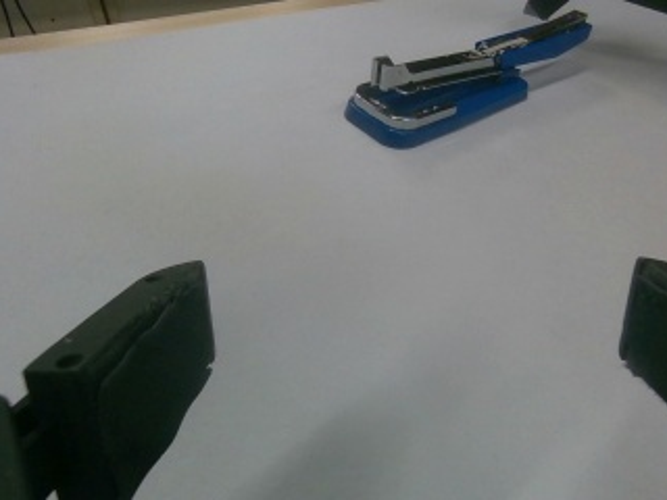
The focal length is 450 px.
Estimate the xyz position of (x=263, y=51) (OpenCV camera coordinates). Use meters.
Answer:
(-0.053, -0.155, 0.356)

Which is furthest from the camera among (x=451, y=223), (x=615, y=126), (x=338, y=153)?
(x=615, y=126)

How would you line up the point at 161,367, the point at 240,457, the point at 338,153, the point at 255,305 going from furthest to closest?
1. the point at 338,153
2. the point at 255,305
3. the point at 240,457
4. the point at 161,367

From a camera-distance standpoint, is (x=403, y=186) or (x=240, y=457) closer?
(x=240, y=457)

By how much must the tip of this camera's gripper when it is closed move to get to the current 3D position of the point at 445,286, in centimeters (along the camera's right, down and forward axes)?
(2.8, 0.8, 7.7)

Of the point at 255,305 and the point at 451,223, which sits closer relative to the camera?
the point at 255,305

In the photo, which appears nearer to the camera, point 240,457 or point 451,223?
point 240,457

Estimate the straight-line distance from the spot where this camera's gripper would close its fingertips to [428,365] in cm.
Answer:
6.2

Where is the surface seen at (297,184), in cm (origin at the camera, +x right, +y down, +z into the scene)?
(-1.8, -3.4, 23.6)

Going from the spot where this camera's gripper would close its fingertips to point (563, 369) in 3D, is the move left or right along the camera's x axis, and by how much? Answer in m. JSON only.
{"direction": "right", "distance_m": 0.066}

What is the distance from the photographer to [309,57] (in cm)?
35.2

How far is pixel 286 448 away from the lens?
0.462ft

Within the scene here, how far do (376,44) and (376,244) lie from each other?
24.1 centimetres

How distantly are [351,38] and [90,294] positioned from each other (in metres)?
0.303

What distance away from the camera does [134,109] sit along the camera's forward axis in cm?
28.5

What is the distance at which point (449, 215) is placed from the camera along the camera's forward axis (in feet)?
0.725

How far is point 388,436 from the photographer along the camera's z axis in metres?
0.144

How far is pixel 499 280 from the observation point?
19.2 centimetres

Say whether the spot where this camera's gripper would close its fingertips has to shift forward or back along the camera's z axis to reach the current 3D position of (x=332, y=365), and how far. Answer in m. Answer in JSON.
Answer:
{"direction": "forward", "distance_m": 0.049}

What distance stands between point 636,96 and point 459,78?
16.1 cm

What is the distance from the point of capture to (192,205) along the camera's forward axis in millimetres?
222

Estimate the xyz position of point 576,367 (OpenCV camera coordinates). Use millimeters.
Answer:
(91, 44, 161)

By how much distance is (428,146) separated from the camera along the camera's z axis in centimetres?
26.6

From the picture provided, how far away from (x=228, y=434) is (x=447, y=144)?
0.658ft

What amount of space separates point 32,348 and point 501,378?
16.5cm

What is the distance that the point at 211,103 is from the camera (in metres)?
0.295

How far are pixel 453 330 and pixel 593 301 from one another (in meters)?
0.066
